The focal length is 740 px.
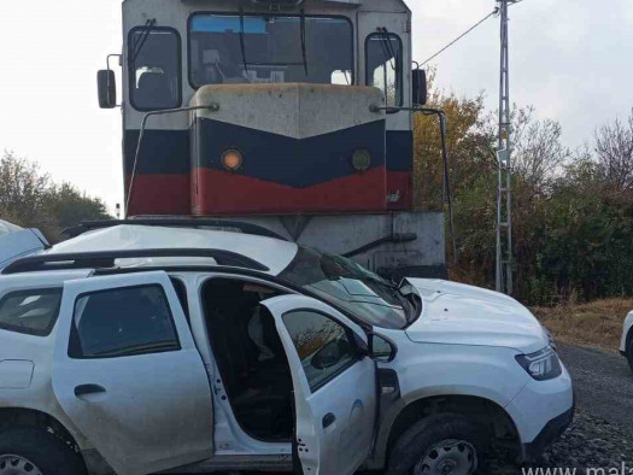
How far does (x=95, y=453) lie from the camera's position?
4.92 metres

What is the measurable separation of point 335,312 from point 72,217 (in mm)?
31765

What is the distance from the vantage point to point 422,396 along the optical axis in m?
4.82

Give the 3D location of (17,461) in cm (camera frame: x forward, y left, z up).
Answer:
(491, 199, -149)

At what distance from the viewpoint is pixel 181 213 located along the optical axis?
7959 mm

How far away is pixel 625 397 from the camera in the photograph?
8163 mm

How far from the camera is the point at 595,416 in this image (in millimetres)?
7114

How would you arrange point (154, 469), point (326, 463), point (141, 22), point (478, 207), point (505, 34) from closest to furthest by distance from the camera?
point (326, 463) → point (154, 469) → point (141, 22) → point (505, 34) → point (478, 207)

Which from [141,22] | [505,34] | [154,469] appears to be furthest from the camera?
[505,34]

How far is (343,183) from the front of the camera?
749cm

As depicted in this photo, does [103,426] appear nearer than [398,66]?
Yes

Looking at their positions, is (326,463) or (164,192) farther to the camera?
(164,192)

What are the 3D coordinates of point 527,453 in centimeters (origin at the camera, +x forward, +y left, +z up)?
(484, -138, -141)

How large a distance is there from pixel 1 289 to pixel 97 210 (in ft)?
115

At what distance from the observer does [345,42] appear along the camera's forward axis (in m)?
8.10

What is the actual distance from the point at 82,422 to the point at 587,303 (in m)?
13.7

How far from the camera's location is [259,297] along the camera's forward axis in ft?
18.9

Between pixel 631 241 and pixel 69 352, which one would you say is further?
pixel 631 241

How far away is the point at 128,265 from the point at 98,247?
42cm

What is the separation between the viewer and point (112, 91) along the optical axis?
7840 millimetres

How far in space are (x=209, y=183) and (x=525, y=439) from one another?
12.7ft

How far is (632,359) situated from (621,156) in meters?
22.5

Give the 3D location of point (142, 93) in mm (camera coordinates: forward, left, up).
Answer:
(7919, 1848, 1534)
